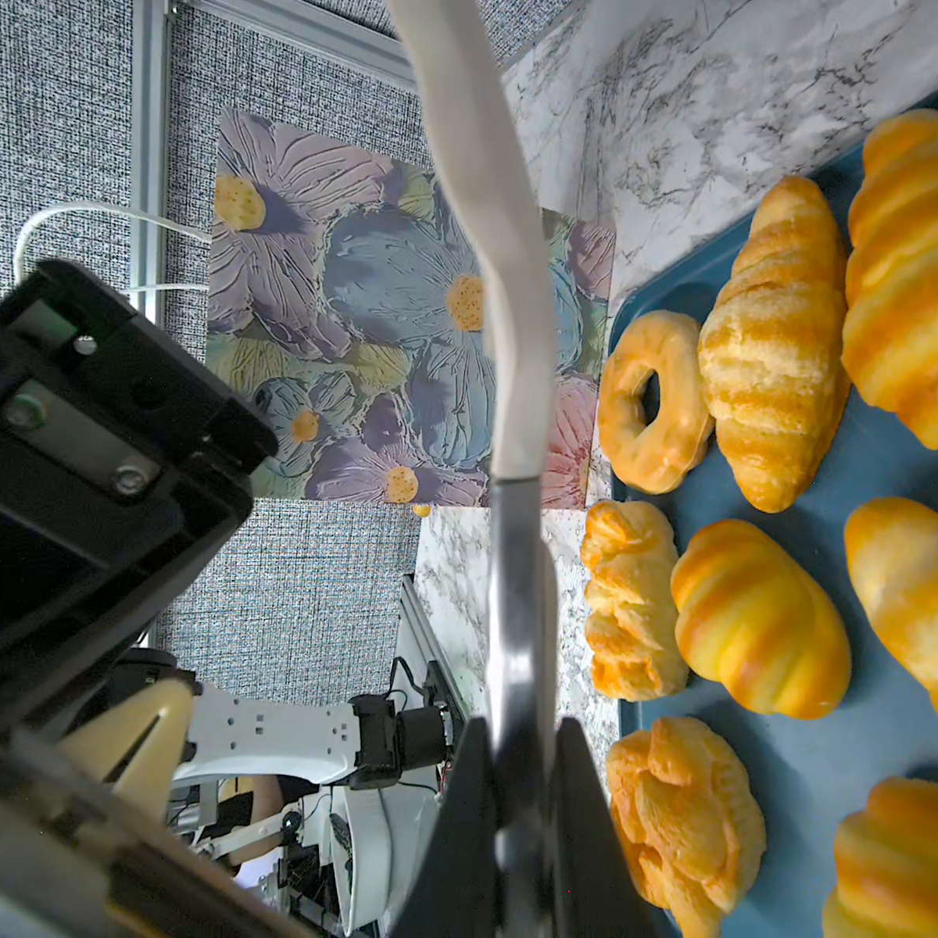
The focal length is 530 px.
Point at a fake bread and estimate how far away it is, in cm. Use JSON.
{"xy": [762, 619], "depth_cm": 22.2}
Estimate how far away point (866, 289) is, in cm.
18.8
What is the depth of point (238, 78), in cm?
67.0
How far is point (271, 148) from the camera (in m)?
0.300
